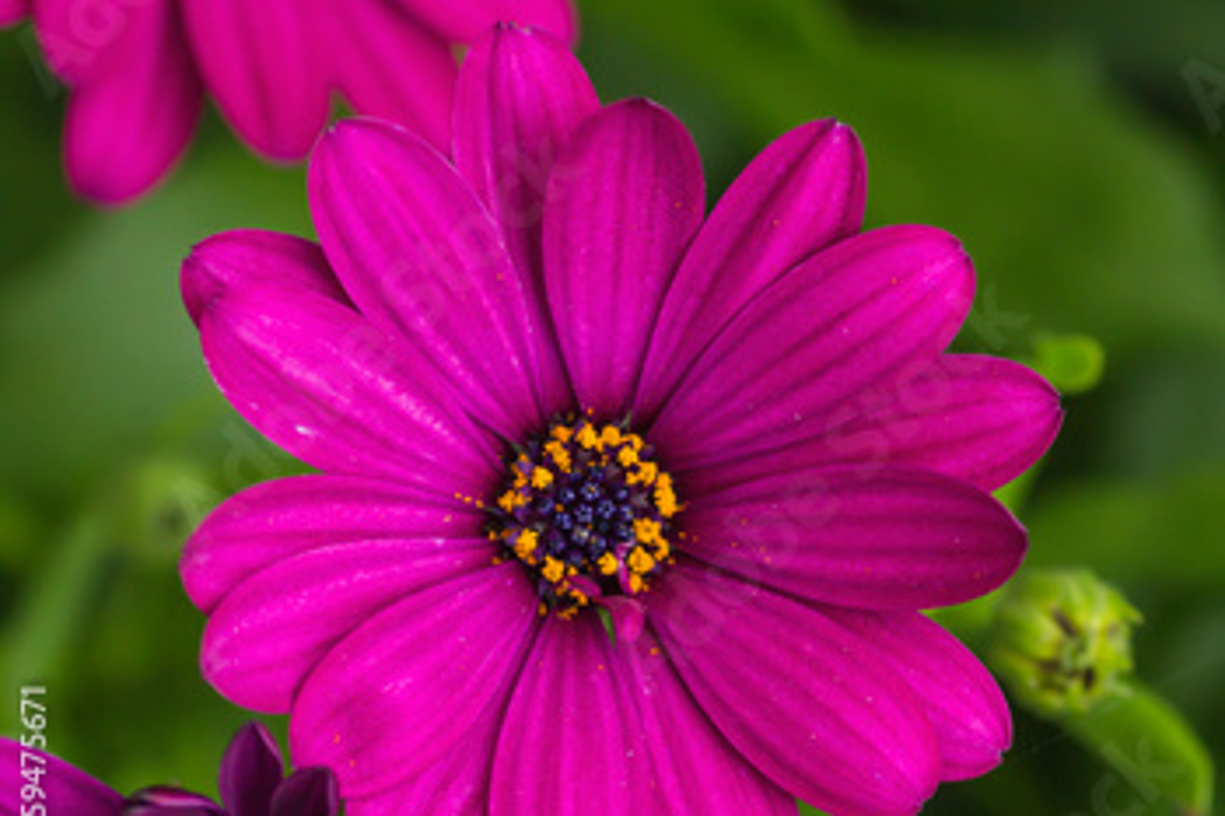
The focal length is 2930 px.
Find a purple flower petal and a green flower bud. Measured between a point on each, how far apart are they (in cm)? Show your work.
Purple flower petal: pixel (922, 429), depth ≈ 19.1 cm
Green flower bud: pixel (1062, 642), depth ≈ 21.1 cm
Offset in the image plane ≈ 1.8 cm
Depth offset = 21.1 - 19.1 = 2.0 cm
Total distance = √(offset in the image plane² + depth offset²) = √(1.8² + 2.0²) = 2.7 cm
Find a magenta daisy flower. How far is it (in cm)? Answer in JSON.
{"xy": [610, 499], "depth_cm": 20.4}
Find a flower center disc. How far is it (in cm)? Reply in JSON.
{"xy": [586, 513], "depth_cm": 20.3}
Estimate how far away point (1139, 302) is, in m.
0.28
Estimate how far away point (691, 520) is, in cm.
20.8
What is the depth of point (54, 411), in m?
0.27
